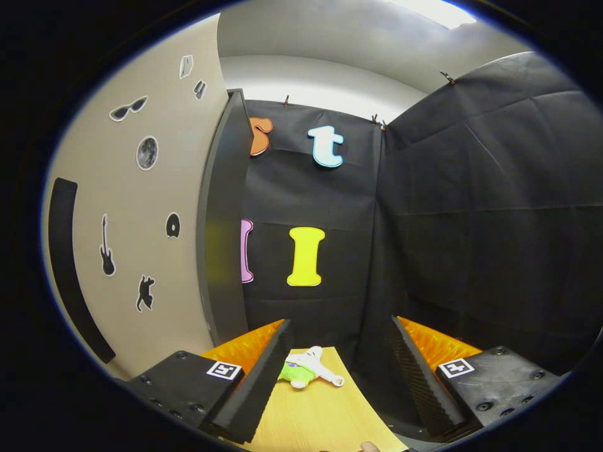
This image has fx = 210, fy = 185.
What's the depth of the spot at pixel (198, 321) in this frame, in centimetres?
33.4 centimetres
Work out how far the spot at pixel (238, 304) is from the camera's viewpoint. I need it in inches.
23.9 inches
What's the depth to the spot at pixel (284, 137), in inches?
36.3 inches
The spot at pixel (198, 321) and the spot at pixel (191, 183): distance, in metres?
0.305 metres
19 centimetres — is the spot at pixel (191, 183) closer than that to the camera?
No
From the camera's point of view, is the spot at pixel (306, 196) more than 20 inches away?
Yes
